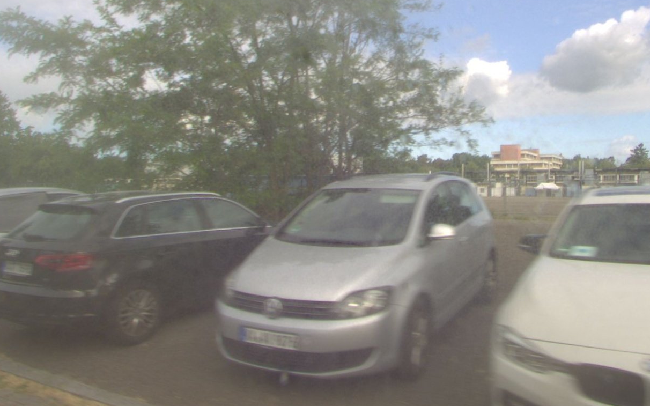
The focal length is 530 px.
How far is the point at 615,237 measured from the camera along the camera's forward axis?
15.2 ft

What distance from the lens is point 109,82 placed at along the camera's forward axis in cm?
1183

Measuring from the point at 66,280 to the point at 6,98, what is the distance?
60.5m

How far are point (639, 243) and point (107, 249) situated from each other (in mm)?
5325

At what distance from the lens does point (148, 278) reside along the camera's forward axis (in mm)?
5695

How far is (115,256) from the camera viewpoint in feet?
17.0

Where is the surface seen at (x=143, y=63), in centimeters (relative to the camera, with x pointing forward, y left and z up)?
(1166, 390, 292)

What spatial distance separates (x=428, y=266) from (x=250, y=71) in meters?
8.39

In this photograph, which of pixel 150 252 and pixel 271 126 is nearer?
pixel 150 252

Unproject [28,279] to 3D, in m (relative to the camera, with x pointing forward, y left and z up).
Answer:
(5.13, 2.74, -0.68)

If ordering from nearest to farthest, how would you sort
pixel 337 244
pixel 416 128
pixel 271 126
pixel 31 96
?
pixel 337 244 → pixel 31 96 → pixel 271 126 → pixel 416 128

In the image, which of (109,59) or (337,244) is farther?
(109,59)

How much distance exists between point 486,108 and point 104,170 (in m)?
10.5

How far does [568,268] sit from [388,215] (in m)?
3.58

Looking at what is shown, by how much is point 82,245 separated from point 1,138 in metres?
56.3

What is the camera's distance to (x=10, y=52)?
1119 cm

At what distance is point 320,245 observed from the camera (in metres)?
4.56

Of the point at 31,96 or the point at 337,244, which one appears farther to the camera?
the point at 31,96

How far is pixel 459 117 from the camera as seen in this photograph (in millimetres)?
14876

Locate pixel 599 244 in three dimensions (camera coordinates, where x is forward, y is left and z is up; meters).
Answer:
(4.69, -2.53, -0.37)

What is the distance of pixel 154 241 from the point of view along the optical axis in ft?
18.2

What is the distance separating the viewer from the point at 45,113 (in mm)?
10005

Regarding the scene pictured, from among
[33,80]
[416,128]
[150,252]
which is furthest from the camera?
[416,128]
